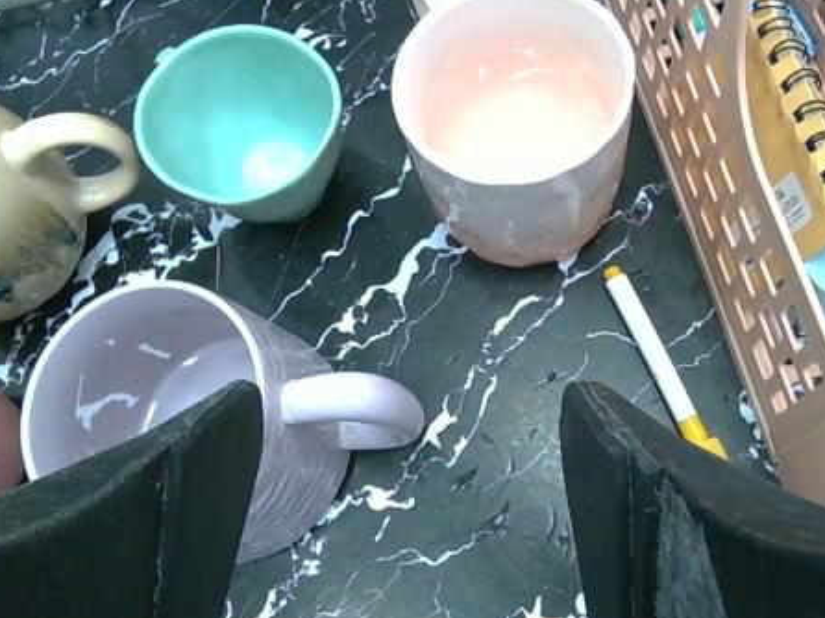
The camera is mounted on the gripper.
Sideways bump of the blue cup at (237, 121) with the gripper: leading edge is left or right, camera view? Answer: left
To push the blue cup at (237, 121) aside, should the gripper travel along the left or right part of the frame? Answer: left
